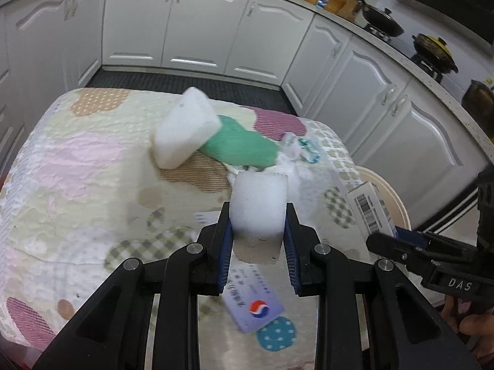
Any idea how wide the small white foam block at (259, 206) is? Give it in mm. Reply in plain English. The real width of the small white foam block at (259, 206) is roughly 27mm.
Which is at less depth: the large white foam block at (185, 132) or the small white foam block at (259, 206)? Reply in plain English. Checking the large white foam block at (185, 132) against the small white foam block at (259, 206), the one with less depth is the small white foam block.
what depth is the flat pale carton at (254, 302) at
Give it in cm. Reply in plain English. From the viewpoint of this photo, the flat pale carton at (254, 302) is 16.0cm away.
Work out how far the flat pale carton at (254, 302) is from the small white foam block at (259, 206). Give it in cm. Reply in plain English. Straight-line distance, the flat pale carton at (254, 302) to the small white foam block at (259, 206): 12.2cm.
